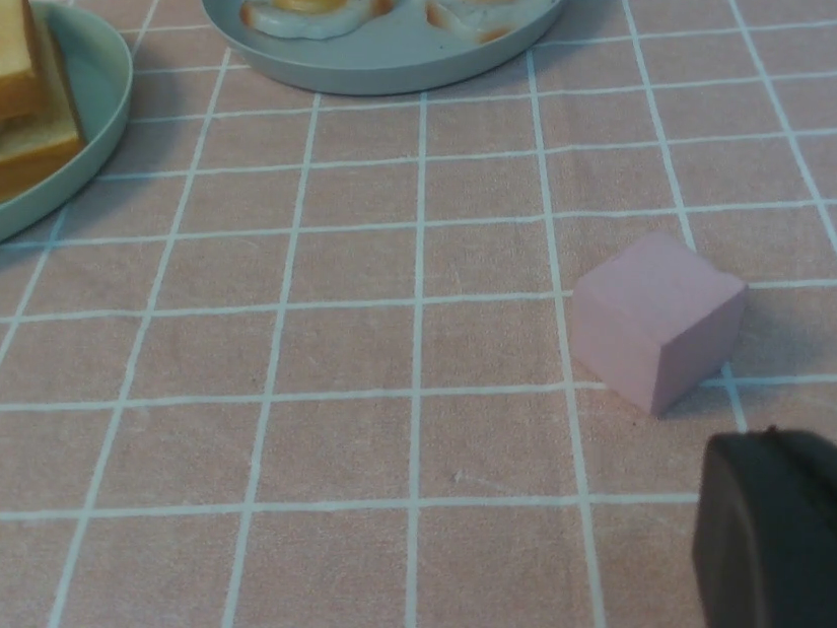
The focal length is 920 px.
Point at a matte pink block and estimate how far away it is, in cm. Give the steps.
Position in the image: (656, 301)
Edges: (609, 386), (696, 254)
Apparent size = √((696 - 609)² + (386 - 254)²) = 158 px
Physical size ≈ 4.7 cm
Depth = focal length × physical size / apparent size = 920 × 4.7 / 158 = 27.4 cm
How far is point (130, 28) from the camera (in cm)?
48.2
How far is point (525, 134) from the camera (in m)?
0.385
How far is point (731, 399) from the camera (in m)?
0.280
